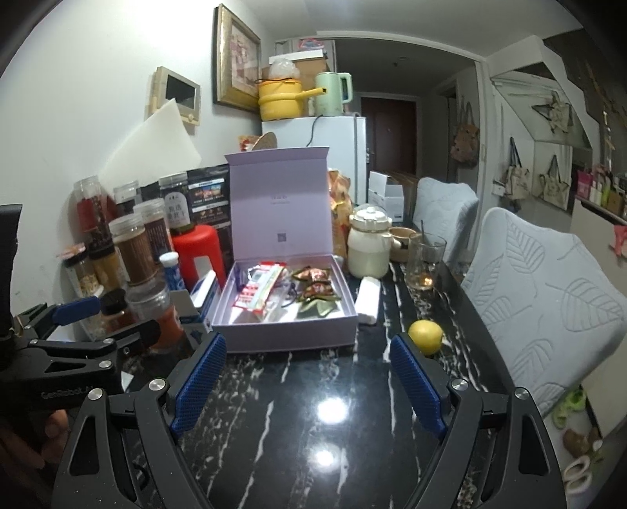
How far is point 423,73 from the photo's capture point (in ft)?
6.044

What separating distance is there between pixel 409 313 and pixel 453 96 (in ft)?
10.611

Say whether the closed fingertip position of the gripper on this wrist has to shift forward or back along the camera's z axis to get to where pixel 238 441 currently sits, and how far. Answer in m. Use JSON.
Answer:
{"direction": "forward", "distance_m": 0.093}

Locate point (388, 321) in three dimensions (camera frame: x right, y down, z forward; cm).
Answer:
(14.5, 9.8, 41.3)

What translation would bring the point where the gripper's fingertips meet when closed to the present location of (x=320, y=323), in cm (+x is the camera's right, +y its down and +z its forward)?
(1.6, 4.6, 21.5)

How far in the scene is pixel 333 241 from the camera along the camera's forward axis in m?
0.543

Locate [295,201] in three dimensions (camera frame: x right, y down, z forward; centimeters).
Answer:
(-2.8, -14.5, 51.9)

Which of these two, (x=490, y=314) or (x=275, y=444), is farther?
(x=490, y=314)

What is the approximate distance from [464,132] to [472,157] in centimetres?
28.2

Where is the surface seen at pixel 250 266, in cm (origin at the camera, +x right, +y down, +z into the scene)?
(-12.9, -0.2, 52.8)

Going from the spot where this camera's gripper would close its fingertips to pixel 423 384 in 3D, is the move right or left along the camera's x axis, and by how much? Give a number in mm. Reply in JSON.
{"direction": "right", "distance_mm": 45}

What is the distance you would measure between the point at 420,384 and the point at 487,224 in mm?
542

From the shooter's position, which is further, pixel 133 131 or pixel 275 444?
pixel 133 131

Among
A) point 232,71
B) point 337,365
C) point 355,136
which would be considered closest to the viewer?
point 337,365

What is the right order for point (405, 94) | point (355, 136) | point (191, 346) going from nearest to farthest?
point (191, 346) → point (355, 136) → point (405, 94)

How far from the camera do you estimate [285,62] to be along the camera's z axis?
0.808m

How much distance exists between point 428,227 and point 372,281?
1.649 ft

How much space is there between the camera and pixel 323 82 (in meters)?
0.921

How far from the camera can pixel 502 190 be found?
1.439 m

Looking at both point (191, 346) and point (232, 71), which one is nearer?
point (191, 346)

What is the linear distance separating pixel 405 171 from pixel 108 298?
4155 millimetres

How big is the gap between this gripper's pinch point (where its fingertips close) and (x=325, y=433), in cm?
19.2

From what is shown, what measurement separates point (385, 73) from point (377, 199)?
2421mm

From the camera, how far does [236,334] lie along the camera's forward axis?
0.341 meters

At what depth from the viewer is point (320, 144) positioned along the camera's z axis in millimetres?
1049

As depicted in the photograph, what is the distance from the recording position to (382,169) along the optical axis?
3660mm

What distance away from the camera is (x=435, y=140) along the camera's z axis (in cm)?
276.5
